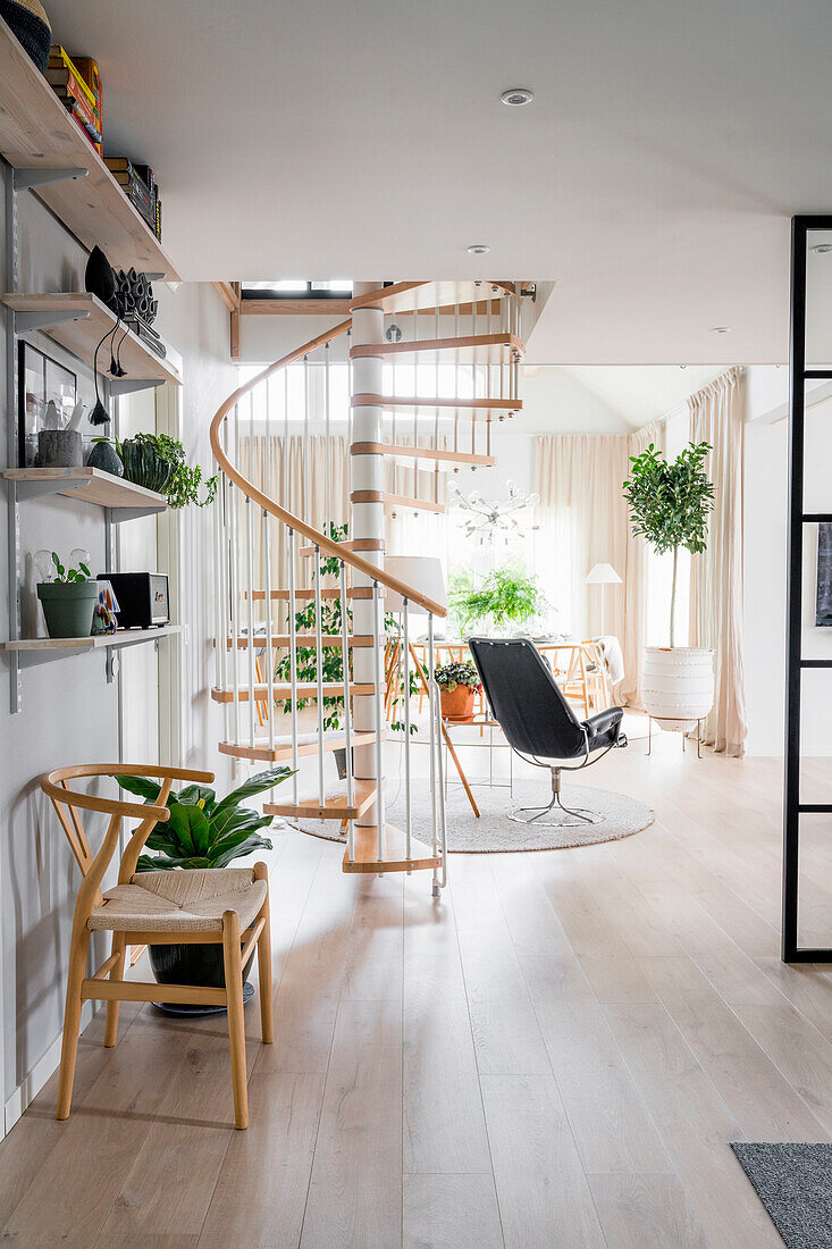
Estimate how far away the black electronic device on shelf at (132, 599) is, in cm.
281.6
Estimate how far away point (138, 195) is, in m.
2.69
